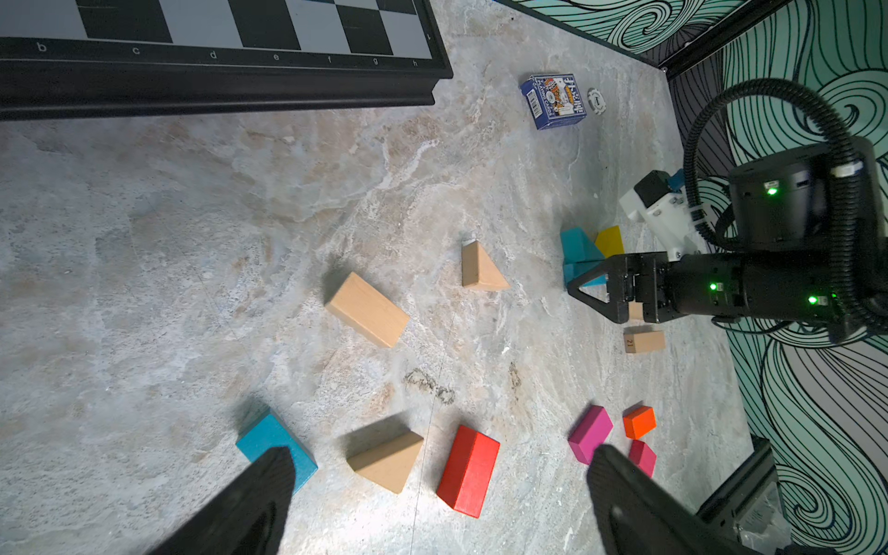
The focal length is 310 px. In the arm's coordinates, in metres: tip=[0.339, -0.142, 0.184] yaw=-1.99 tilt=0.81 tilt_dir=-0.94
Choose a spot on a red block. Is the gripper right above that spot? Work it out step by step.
Red block: at (473, 452)
Where the gripper would land: (337, 394)
Gap right in the image: about 0.111 m
Gap up in the image: about -0.048 m
Image right, in the arm's axes = (cos(yaw), sin(yaw)) = (cos(-1.99), sin(-1.99)) = (-0.407, -0.913)
Image up, in the arm's axes = (-sin(yaw), cos(yaw)) = (0.913, -0.407)
Move = gap right * image right + gap up * image up = 0.111 * (-0.407, -0.913) + (-0.048) * (0.913, -0.407) = (-0.089, -0.082) m
Target = tip + move = (0.339, -0.142) + (-0.089, -0.082) = (0.250, -0.224) m
Distance to move = sqrt((-0.089)^2 + (-0.082)^2) = 0.121 m
Lined up (within 0.02 m)? 0.121 >= 0.02, so no
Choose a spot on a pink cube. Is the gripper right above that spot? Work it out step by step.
Pink cube: at (590, 434)
Where the gripper would land: (337, 394)
Gap right in the image: about 0.279 m
Gap up in the image: about -0.055 m
Image right, in the arm's axes = (cos(yaw), sin(yaw)) = (cos(-1.99), sin(-1.99)) = (-0.407, -0.913)
Image up, in the arm's axes = (-sin(yaw), cos(yaw)) = (0.913, -0.407)
Move = gap right * image right + gap up * image up = 0.279 * (-0.407, -0.913) + (-0.055) * (0.913, -0.407) = (-0.164, -0.232) m
Target = tip + move = (0.339, -0.142) + (-0.164, -0.232) = (0.175, -0.374) m
Distance to move = sqrt((-0.164)^2 + (-0.232)^2) = 0.284 m
Lined up (within 0.02 m)? 0.284 >= 0.02, so no
